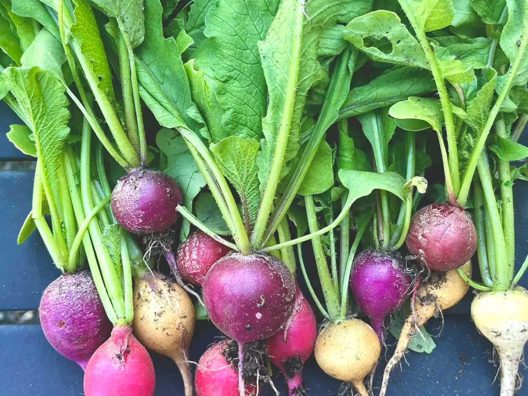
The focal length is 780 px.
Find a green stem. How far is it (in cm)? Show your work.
Pixel: (88, 240)
Edges: (65, 154), (114, 324)
Size in pixels = sqrt((114 - 65)**2 + (324 - 154)**2) = 177 px
True size ~ 7.0 cm
Depth = focal length * true size / size in pixels = 780 * 7.0 / 177 = 30.8 cm
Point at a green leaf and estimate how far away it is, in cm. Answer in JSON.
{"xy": [302, 31], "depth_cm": 27.7}
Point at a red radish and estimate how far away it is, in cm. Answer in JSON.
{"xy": [292, 369], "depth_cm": 30.9}
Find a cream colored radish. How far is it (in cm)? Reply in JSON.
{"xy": [171, 343], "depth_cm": 30.8}
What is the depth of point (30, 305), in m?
0.332
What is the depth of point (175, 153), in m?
0.315
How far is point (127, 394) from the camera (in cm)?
29.9
